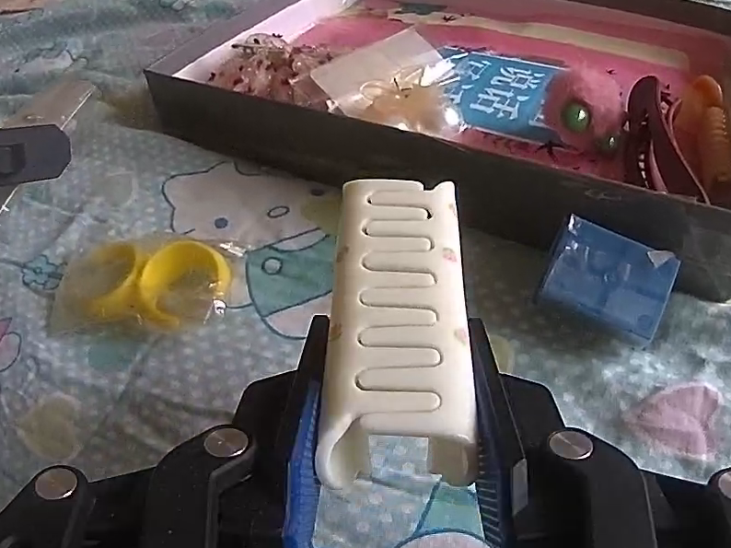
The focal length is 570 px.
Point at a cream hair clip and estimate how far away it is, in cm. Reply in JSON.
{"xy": [396, 310], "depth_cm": 10.5}
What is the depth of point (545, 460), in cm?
7.4
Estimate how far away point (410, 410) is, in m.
0.09
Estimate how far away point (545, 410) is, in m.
0.09
